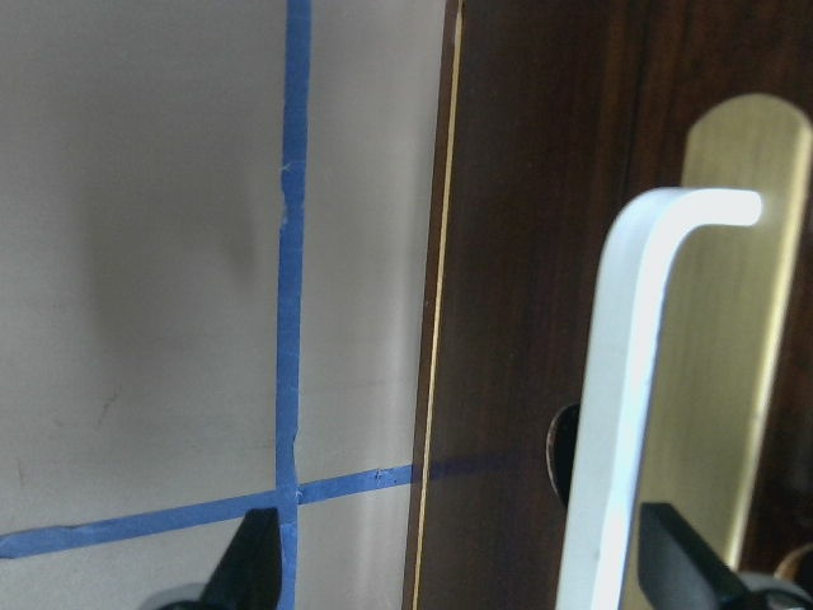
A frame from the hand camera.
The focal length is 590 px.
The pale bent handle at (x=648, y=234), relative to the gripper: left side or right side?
Right, that's it.

